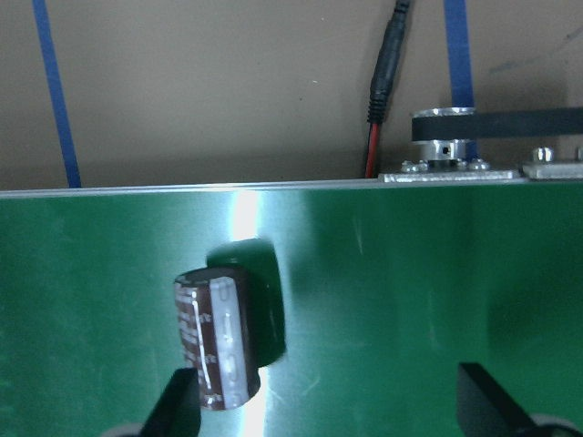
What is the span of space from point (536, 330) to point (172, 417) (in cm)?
12.9

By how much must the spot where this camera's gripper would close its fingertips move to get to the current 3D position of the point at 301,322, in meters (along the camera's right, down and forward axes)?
(-0.009, -0.014, 0.020)

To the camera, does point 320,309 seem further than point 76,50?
No

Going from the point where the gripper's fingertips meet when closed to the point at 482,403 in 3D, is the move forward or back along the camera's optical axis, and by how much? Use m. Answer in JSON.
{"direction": "back", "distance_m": 0.035}

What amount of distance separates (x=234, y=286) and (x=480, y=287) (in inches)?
3.75

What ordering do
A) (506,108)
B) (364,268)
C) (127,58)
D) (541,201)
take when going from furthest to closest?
1. (127,58)
2. (506,108)
3. (364,268)
4. (541,201)

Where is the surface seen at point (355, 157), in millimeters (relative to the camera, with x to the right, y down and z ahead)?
(32, -32, 228)

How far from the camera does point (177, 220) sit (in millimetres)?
187

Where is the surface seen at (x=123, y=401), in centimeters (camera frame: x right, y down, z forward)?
(-8.8, 9.4, 21.2)

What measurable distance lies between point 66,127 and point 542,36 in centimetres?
27.7

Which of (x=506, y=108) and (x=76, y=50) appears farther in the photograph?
(x=76, y=50)

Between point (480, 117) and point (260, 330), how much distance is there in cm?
12.7

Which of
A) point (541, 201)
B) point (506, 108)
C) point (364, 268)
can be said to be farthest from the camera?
point (506, 108)

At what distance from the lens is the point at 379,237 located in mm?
164

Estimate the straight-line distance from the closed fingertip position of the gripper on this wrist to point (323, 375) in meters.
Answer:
0.023

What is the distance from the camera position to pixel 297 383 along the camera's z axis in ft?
0.605

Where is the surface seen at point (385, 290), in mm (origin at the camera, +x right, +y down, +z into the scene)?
(35, 30, 168)

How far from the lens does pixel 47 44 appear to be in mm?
266

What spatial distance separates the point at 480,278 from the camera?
157 mm

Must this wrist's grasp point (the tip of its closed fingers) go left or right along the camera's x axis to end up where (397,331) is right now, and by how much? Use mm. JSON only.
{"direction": "right", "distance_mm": 30}

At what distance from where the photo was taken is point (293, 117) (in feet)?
0.766

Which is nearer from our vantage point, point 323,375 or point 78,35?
point 323,375

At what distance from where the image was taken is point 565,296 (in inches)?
5.90

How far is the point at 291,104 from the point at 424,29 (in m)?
0.076

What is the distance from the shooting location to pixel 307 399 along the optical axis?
184 millimetres

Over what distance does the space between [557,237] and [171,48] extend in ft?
0.715

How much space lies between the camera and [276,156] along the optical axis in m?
0.240
